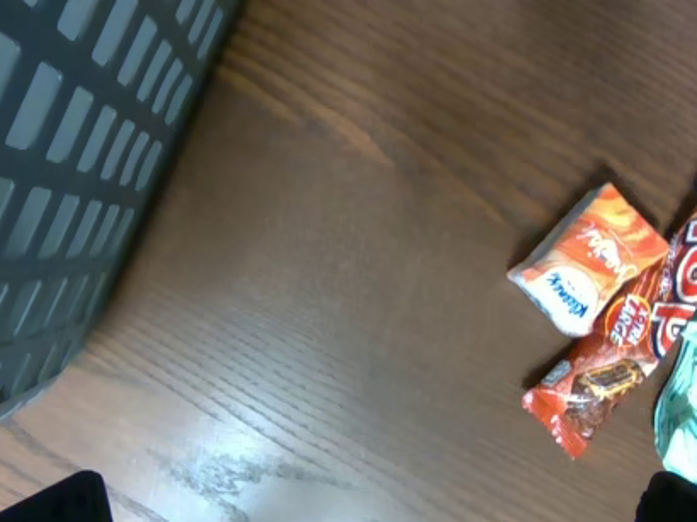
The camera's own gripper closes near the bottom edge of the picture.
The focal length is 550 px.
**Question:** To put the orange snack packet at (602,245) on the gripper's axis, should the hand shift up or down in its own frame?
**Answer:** down

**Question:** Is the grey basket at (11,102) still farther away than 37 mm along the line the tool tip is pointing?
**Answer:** yes

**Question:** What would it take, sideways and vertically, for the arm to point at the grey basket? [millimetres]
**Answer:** 99 mm to the left / 56 mm up

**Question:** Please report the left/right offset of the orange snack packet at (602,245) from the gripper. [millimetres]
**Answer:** 126 mm to the right

